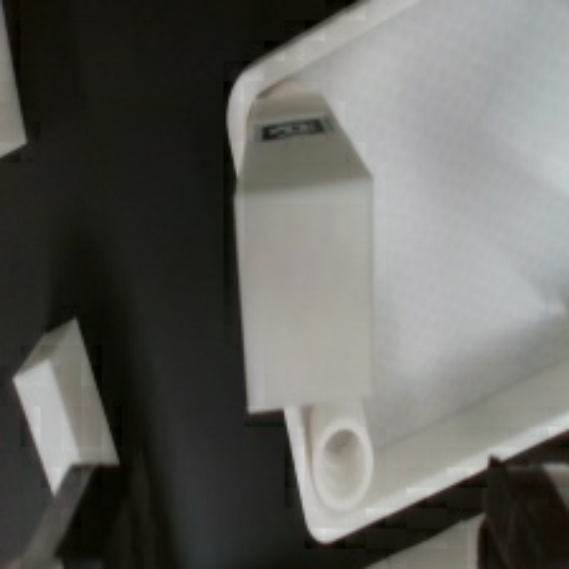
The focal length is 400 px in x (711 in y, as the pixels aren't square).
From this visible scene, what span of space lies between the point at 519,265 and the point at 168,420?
0.21 m

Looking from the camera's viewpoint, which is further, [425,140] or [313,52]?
[425,140]

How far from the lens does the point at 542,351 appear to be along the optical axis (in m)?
0.24

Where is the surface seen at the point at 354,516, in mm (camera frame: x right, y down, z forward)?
(37, 75, 227)

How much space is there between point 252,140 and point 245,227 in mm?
43

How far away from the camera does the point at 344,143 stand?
11.4cm

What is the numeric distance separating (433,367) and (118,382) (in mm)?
188

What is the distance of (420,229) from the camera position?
8.81 inches

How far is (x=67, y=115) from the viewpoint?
0.21 m

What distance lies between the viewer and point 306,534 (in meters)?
0.27

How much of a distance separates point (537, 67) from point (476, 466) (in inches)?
4.84

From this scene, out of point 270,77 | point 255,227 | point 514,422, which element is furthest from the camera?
point 514,422

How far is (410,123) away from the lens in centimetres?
21.2

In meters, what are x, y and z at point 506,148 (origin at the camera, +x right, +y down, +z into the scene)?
(0.117, -0.040, 0.217)

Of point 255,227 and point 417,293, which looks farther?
point 417,293

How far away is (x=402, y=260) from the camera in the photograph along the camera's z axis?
0.744 feet

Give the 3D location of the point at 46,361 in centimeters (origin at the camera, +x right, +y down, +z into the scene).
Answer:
(-12.2, 2.3, 20.4)

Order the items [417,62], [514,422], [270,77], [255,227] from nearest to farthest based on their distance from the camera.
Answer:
[255,227] < [270,77] < [417,62] < [514,422]

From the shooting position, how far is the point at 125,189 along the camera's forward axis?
0.22 m

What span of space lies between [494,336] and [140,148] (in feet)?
0.69

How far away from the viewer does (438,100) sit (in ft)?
0.69

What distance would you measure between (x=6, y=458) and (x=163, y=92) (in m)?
0.17
